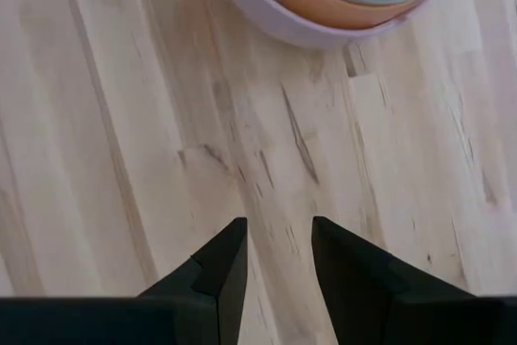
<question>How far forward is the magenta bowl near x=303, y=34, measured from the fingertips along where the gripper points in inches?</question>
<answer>5</answer>
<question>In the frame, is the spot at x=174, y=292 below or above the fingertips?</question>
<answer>below</answer>
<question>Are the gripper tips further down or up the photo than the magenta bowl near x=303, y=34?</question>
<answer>down</answer>
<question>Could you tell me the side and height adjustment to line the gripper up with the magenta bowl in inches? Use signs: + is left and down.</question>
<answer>(-1, -3)</answer>
